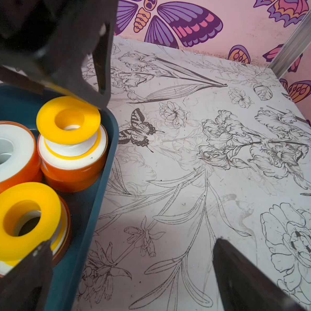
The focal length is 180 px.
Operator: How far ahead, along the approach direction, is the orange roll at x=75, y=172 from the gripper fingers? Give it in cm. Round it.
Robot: ~9 cm.
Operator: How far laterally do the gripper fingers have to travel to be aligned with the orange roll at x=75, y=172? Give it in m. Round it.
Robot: 0.06 m to the left.
